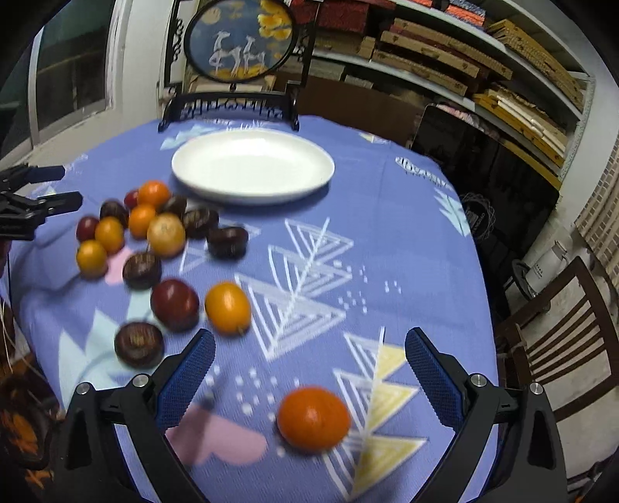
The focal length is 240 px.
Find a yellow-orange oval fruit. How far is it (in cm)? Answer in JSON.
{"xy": [227, 308], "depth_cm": 16.2}
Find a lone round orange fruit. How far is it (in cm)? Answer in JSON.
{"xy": [313, 419], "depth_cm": 11.0}
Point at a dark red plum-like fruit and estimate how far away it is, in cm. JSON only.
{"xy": [174, 305], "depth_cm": 14.9}
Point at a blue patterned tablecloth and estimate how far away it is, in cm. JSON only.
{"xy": [387, 240], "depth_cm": 29.8}
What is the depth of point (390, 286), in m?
0.244
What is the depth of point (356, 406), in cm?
15.1
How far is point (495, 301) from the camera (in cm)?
113.6
